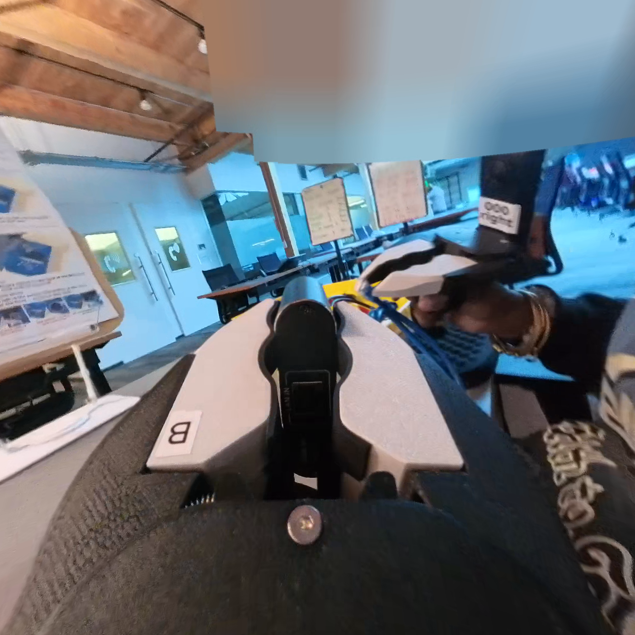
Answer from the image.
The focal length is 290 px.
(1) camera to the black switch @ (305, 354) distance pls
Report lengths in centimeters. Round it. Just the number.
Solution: 10
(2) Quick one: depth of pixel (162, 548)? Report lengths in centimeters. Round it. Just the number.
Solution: 4
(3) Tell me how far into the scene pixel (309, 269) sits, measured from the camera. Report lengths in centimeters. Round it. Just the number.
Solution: 349
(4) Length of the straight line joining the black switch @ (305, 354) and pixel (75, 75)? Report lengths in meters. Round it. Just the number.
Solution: 5.02
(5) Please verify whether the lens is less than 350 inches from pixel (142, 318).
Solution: yes
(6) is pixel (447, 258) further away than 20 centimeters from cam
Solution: yes
